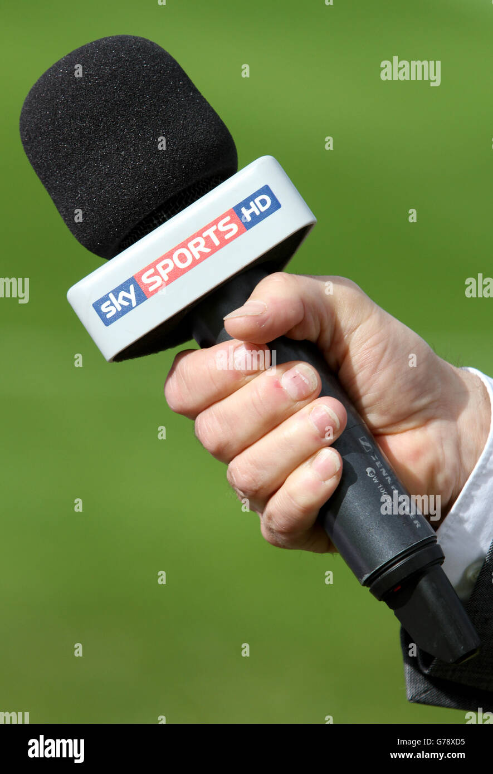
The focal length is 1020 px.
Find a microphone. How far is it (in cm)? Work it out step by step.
Location: (210, 268)
Edges: (62, 59), (466, 658)
Span in pixels = √((466 - 62)² + (658 - 59)²) = 723 px
Actual span ≈ 28.5 cm
Depth = focal length × actual span / span in pixels = 1020 × 28.5 / 723 = 40.2 cm
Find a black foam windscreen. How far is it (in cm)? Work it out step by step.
Location: (122, 140)
Edges: (68, 55), (170, 216)
Span in pixels = √((170 - 68)² + (216 - 55)²) = 191 px
Actual span ≈ 7.7 cm
Depth = focal length × actual span / span in pixels = 1020 × 7.7 / 191 = 41.1 cm
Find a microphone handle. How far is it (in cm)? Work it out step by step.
Location: (358, 504)
Edges: (228, 281), (463, 659)
Span in pixels = √((463 - 228)² + (659 - 281)²) = 445 px
Actual span ≈ 16.6 cm
Depth = focal length × actual span / span in pixels = 1020 × 16.6 / 445 = 38.0 cm
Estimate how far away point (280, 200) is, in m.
0.40
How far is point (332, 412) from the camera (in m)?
0.40
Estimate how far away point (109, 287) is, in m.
0.40
